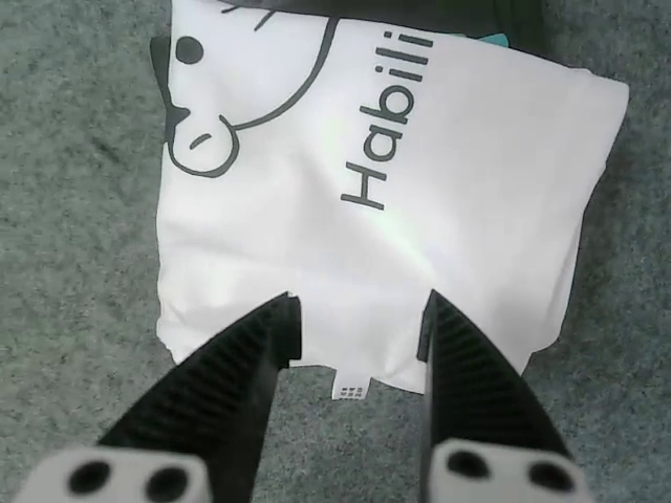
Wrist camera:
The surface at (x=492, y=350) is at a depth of 10.9 cm.
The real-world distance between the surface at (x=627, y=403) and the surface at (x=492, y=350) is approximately 21.0 cm.
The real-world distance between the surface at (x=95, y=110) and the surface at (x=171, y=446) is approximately 20.0 cm.
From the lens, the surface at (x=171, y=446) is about 8.1 cm away.
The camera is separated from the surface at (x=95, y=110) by 23.2 cm.
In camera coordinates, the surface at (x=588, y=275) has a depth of 24.6 cm.
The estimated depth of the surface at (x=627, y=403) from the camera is 26.3 cm.
